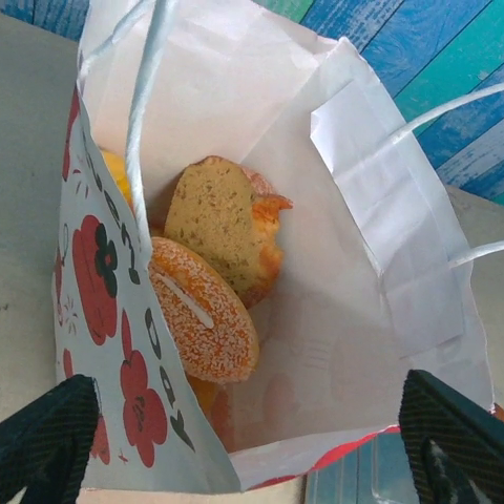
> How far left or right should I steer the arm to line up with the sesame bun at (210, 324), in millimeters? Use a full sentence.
Laterally, the sesame bun at (210, 324) lies away from the gripper tips by 22 mm to the left.
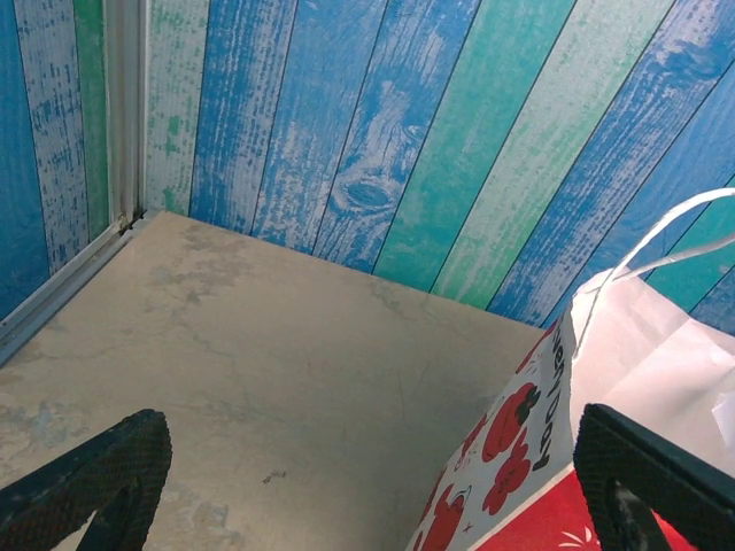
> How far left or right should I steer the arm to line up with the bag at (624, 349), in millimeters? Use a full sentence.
Laterally, the bag at (624, 349) lies away from the gripper tips by 176 mm to the right.
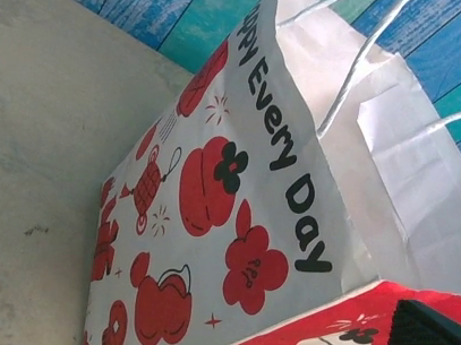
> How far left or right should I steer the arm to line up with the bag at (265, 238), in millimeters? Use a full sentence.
Laterally, the bag at (265, 238) lies away from the gripper tips by 34 mm to the right.
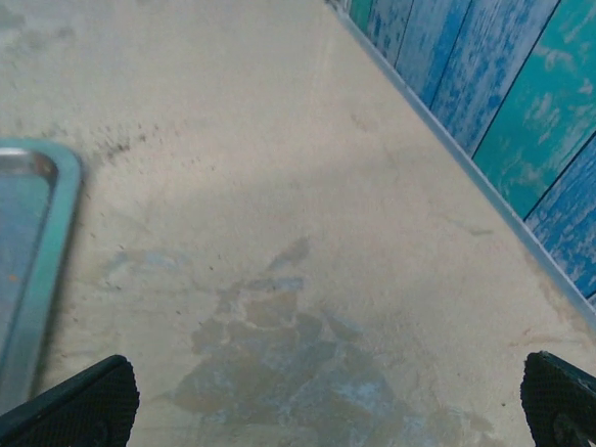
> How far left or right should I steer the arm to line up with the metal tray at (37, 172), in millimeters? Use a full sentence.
Laterally, the metal tray at (37, 172) lies away from the gripper tips by 184 mm to the left.
